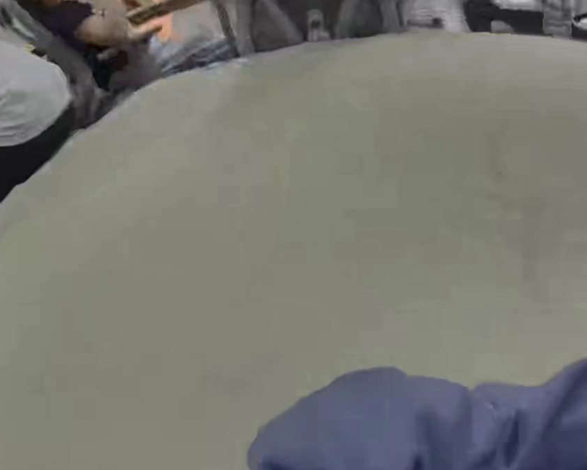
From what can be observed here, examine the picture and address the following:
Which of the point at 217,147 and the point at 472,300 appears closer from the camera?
the point at 472,300

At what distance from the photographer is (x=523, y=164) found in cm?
31.1

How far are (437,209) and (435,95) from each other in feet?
0.896

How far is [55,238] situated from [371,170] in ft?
1.216

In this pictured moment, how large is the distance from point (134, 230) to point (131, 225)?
0.013 meters

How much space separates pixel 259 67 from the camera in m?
0.838

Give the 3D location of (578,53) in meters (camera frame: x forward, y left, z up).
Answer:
(0.627, -0.552, 0.407)

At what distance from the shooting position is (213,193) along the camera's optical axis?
390 mm

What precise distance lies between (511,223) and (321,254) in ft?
0.450

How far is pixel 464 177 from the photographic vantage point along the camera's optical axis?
1.023 ft

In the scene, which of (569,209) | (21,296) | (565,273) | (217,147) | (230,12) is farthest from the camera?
(230,12)

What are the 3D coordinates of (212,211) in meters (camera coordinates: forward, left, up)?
(0.361, 0.074, 0.023)

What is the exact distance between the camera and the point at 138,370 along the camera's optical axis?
22.9 cm

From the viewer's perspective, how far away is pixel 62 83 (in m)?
0.938

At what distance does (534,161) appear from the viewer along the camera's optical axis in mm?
312

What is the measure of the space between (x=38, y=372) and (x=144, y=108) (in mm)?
719

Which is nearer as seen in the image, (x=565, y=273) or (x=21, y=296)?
(x=565, y=273)

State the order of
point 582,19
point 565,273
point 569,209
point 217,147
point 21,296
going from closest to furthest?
point 565,273 → point 569,209 → point 21,296 → point 217,147 → point 582,19

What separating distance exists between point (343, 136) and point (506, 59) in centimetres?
41.8

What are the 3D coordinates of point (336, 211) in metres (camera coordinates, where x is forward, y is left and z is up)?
(0.310, -0.033, 0.019)

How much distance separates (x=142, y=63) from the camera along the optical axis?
1313 mm

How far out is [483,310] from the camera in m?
0.199

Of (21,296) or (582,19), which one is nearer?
(21,296)
